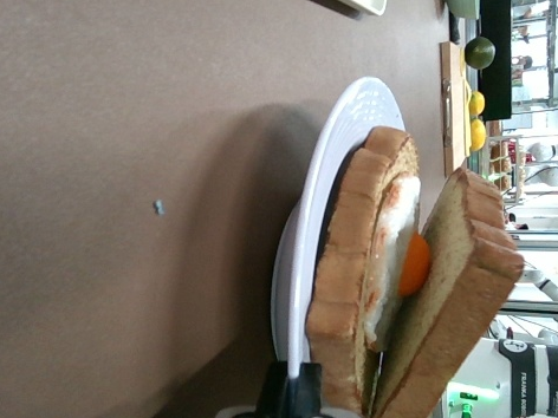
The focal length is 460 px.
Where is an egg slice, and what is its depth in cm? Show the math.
Location: (396, 220)
Edges: (370, 348), (406, 174)
Size in the image = √((406 − 370)² + (348 − 174)²) = 178 px
Physical size ≈ 8.1 cm
Depth = focal length × physical size / size in the image = 460 × 8.1 / 178 = 20.9 cm
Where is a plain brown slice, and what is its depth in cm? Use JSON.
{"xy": [385, 156], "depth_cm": 20.0}
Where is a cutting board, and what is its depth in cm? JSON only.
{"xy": [456, 137], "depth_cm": 86.9}
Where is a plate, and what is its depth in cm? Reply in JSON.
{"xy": [368, 105], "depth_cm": 21.2}
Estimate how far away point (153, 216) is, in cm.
13.9
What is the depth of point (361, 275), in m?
0.175
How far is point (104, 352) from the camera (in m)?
0.122
